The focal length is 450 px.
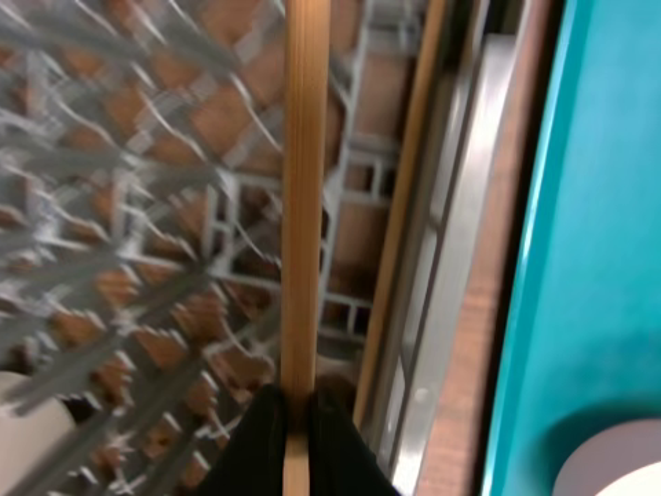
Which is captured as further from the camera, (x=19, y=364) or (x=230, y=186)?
(x=19, y=364)

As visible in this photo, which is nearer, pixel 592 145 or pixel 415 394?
pixel 415 394

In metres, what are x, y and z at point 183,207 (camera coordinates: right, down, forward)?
(-0.078, -0.021, 0.232)

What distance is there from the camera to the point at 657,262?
0.730 ft

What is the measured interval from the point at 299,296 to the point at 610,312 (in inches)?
8.08

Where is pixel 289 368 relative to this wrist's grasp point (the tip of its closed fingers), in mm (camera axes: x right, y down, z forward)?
(0, -10, -7)

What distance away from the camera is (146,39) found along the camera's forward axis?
8.45 inches

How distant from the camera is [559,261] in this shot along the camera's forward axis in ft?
0.75

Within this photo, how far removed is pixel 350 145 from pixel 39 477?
0.22m

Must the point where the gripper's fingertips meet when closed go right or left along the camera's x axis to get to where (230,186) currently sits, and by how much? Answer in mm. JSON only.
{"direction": "left", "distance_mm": 43}

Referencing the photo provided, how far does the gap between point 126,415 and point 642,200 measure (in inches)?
11.68

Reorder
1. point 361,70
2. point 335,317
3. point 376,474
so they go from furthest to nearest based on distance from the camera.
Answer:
point 335,317, point 361,70, point 376,474

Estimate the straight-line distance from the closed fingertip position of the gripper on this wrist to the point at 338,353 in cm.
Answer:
14.6

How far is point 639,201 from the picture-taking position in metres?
0.22

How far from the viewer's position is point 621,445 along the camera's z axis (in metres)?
0.21

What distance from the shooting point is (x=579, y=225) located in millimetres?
223

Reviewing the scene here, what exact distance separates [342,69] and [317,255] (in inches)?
6.12

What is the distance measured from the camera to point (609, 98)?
0.694 feet

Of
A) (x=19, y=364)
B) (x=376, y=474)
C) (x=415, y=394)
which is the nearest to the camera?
(x=376, y=474)

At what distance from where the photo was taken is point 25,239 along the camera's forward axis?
0.24m

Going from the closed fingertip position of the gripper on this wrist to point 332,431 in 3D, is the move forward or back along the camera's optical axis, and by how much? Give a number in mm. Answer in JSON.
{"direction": "back", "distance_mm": 23}

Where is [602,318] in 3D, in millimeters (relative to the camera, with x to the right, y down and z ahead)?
(134, 35, 231)

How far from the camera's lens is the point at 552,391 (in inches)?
9.46

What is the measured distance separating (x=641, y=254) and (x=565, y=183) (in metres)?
0.05

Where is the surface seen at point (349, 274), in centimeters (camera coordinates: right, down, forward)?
(0.9, 1.4, 23.4)

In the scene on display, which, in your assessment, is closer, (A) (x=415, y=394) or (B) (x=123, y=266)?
(A) (x=415, y=394)

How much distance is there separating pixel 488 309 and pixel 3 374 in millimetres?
271
